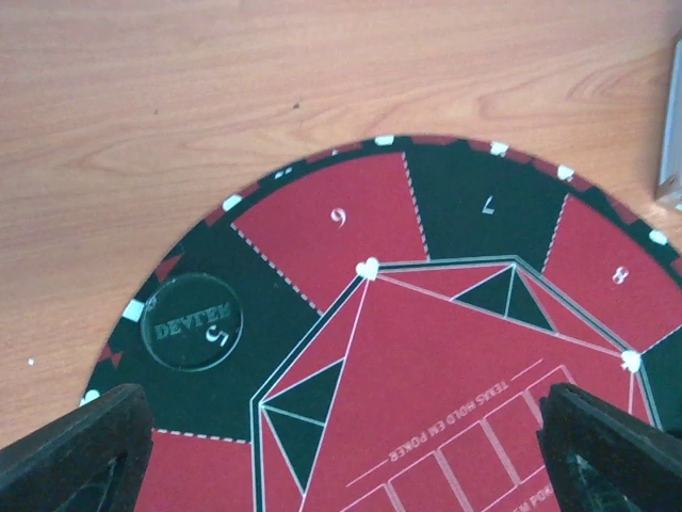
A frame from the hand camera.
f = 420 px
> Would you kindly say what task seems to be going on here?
A gripper appears to be working over a poker mat, perhaps to move a round disc on it.
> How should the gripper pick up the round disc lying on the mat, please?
Grip it gently by its edges.
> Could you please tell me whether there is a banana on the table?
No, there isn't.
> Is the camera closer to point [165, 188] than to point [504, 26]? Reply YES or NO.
YES.
